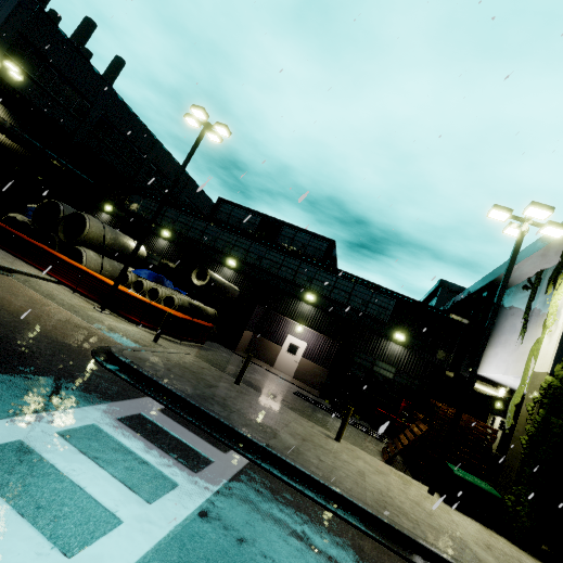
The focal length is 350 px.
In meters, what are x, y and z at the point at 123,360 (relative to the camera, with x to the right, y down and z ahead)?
(-4.21, 2.08, 9.39)

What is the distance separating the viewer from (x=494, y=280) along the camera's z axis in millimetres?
19133

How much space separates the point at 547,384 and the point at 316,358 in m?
14.4

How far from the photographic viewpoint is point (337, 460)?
10001 millimetres

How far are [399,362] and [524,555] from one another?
11.5 meters

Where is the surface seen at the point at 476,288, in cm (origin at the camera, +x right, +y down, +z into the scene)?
(1226, 36, 2188)

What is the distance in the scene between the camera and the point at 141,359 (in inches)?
408

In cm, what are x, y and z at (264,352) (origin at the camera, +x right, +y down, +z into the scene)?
(-121, 488, 2476)

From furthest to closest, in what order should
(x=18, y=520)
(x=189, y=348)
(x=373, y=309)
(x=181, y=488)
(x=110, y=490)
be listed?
(x=373, y=309) > (x=189, y=348) > (x=181, y=488) > (x=110, y=490) > (x=18, y=520)

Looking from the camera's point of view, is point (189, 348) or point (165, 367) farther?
point (189, 348)

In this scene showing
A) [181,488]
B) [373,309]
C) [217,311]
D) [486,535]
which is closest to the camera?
[181,488]

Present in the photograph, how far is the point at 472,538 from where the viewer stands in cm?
904

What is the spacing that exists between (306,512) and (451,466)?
7208 mm

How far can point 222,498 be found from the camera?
19.3 feet

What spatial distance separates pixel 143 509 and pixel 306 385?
63.6 ft

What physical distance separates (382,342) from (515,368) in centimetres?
760

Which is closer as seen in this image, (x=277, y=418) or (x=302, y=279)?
(x=277, y=418)

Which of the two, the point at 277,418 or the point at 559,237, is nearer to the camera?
the point at 277,418

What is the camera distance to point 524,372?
1355 cm

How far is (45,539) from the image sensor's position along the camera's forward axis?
3.60 m

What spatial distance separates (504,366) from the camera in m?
15.8

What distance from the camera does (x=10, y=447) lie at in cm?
460

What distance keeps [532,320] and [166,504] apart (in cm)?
1574
